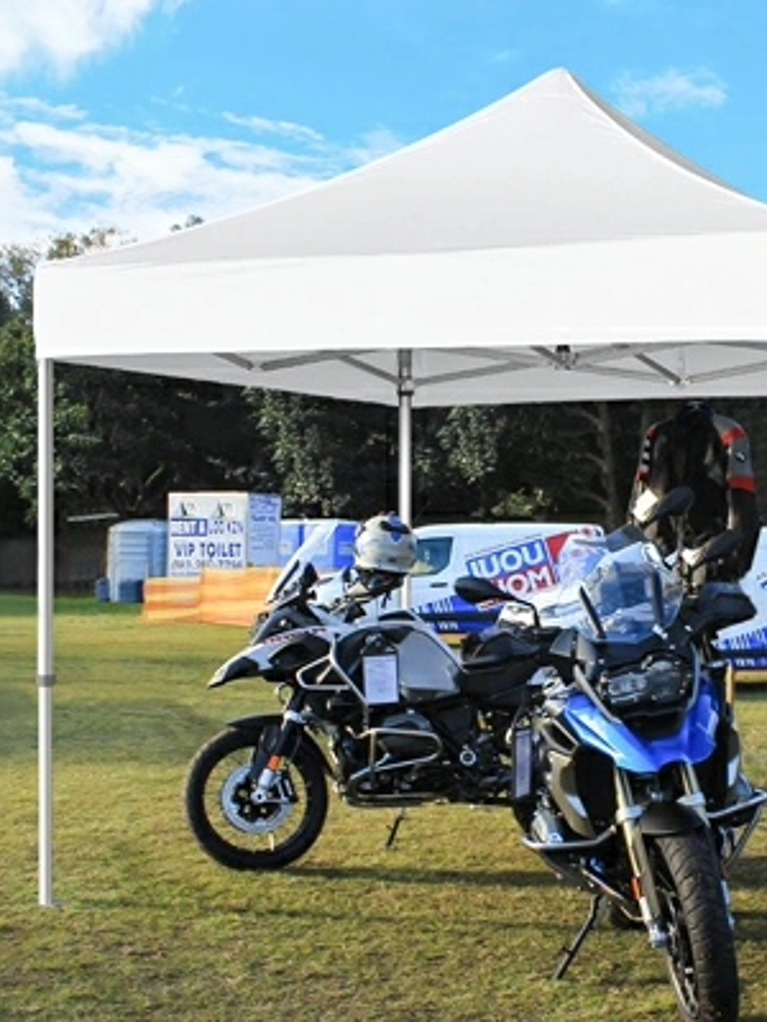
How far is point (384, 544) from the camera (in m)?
5.586
